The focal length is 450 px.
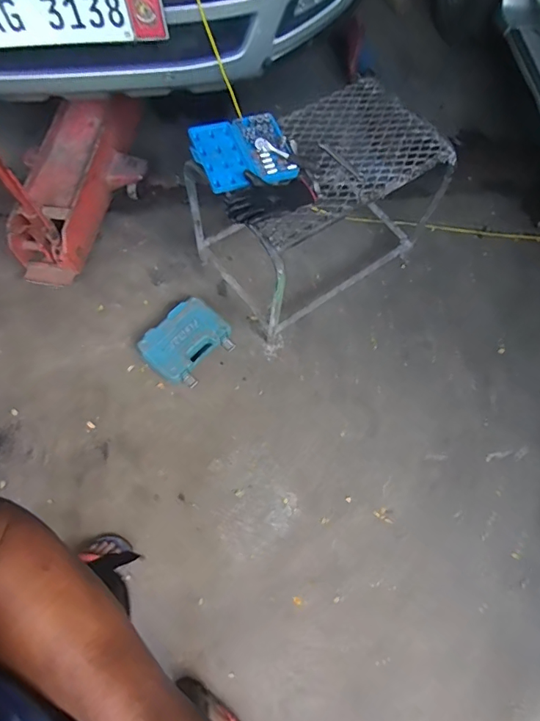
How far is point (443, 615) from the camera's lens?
46.48 inches

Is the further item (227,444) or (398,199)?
(398,199)

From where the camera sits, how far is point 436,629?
3.840 ft

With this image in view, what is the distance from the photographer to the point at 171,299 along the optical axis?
1.507 m

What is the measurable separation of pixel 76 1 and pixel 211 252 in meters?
0.757

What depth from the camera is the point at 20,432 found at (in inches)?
52.19

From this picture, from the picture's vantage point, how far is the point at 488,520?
128.3 cm

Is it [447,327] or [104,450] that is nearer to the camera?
[104,450]

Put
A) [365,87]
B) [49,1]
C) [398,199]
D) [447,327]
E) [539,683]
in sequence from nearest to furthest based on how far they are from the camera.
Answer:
[49,1] < [539,683] < [365,87] < [447,327] < [398,199]

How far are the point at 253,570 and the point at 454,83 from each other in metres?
2.072

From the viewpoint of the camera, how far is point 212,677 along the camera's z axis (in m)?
1.121

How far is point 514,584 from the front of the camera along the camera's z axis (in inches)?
47.50

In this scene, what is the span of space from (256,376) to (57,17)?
101.8 centimetres

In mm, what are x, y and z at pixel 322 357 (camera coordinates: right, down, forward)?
(172, -8, 1480)

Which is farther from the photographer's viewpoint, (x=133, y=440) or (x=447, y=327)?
(x=447, y=327)

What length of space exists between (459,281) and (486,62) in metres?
1.001

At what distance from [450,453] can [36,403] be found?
4.099ft

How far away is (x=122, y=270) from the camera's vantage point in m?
1.515

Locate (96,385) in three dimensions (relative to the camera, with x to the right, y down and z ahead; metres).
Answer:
(-0.535, 0.078, 1.388)

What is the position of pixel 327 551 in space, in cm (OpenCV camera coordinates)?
(16.1, 53.3, 125.5)

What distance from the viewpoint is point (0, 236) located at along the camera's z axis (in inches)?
58.61

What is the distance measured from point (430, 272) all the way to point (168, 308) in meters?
0.925

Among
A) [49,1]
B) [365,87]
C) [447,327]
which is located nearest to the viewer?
[49,1]
